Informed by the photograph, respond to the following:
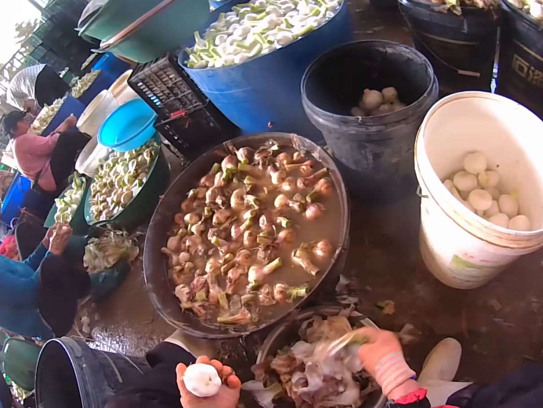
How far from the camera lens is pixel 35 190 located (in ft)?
5.507

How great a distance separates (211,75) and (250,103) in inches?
5.89

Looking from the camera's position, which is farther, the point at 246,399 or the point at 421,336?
the point at 246,399

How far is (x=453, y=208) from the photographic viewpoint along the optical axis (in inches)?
13.94

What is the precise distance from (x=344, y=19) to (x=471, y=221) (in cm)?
66.3

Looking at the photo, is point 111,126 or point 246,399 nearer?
point 246,399

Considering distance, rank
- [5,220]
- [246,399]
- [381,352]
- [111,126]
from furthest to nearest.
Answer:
1. [5,220]
2. [111,126]
3. [246,399]
4. [381,352]

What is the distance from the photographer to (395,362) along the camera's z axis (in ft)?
1.120

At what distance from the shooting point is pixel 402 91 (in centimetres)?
68.6

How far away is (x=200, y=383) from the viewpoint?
0.354m

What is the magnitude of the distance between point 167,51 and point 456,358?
4.516 feet

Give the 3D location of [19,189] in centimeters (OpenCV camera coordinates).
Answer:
(-214.0, -20.8, 166.3)

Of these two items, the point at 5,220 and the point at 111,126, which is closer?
the point at 111,126

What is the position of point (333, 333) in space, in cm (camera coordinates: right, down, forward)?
(13.6, 27.2, 54.2)

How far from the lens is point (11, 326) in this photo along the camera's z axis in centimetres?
82.3

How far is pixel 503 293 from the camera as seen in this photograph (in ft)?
1.693

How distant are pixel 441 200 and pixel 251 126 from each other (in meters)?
0.733

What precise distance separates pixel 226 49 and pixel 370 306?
2.742 ft

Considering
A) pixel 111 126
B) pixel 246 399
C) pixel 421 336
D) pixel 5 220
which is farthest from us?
pixel 5 220

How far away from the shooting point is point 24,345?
0.952 meters

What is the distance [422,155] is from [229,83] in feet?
1.840

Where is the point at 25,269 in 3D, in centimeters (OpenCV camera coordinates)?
(-96.8, 22.4, 75.9)

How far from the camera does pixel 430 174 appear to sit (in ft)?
1.270
